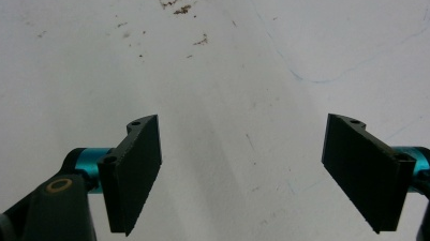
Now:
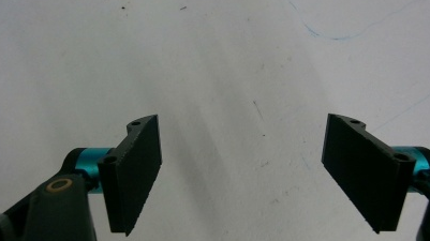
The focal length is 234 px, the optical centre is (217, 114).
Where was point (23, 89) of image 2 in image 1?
[56, 121]
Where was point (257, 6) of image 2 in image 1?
[251, 55]
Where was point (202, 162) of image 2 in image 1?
[201, 185]
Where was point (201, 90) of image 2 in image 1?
[202, 124]
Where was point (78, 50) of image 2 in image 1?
[103, 90]
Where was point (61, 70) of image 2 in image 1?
[88, 105]
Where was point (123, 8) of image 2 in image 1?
[141, 56]
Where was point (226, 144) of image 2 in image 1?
[222, 170]
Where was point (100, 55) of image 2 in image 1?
[120, 94]
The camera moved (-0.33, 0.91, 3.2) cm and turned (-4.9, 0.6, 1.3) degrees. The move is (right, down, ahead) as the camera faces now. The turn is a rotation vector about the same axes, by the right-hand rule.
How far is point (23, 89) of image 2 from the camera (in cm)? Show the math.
In image 1: (56, 121)
Lens distortion: small
With the camera's turn undone = (56, 121) rotated by (4.9, -0.6, -1.3) degrees = (52, 105)
Disparity in x = 52 - 23 = 29 px
Pixels from centre = 52 - 217 = -165 px
Depth = (focal length * move right - pixels from centre * move ahead) / disparity = (234 * (-0.33) - (-165) * 3.2) / 29 = (-77.22 - (-528)) / 29 = 450.78 / 29 = 15.5 cm
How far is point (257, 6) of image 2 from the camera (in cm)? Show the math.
In image 1: (251, 55)
Lens distortion: small
With the camera's turn undone = (251, 55) rotated by (4.9, -0.6, -1.3) degrees = (248, 33)
Disparity in y = 33 - 6 = 27 px
Pixels from centre = 33 - 114 = -81 px
Depth = (focal length * move down - pixels from centre * move ahead) / disparity = (234 * 0.91 - (-81) * 3.2) / 27 = (212.94 - (-259.2)) / 27 = 472.14 / 27 = 17.5 cm
